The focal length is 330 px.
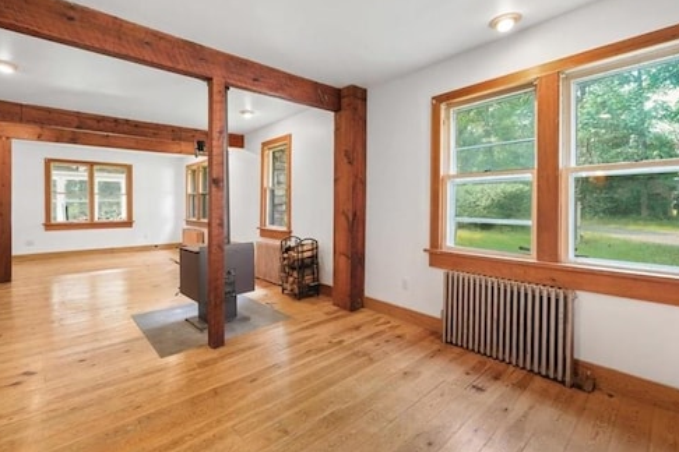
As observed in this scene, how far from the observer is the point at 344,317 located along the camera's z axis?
3549mm

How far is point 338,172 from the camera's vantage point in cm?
379

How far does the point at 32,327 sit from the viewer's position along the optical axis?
3106 mm

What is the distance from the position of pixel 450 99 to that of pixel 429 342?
2.17 metres

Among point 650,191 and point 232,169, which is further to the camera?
point 232,169

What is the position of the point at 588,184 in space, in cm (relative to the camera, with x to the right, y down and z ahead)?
(173, -29, 236)

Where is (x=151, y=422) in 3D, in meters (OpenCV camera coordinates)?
(-1.05, 1.08, 1.83)

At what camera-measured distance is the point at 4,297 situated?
3.98m

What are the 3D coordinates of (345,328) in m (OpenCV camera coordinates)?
(0.05, 0.99, 3.24)

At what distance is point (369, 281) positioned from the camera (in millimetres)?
3803

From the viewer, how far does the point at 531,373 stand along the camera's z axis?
2452mm

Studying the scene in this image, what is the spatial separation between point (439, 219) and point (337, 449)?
2086 mm

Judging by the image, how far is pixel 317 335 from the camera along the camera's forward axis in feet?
10.0

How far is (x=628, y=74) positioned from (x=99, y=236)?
8988mm

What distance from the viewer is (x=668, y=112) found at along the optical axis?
6.76 feet

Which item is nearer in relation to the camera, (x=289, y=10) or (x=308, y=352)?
(x=289, y=10)

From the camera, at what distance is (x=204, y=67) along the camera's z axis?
261cm

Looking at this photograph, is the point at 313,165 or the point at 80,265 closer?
the point at 313,165

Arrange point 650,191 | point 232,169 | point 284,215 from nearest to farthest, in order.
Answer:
point 650,191 < point 284,215 < point 232,169

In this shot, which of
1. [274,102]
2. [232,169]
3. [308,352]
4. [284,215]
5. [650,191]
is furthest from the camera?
[232,169]

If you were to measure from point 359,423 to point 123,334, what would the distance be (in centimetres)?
239

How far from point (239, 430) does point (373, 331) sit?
1636 millimetres

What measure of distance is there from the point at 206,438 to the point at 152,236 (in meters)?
7.58
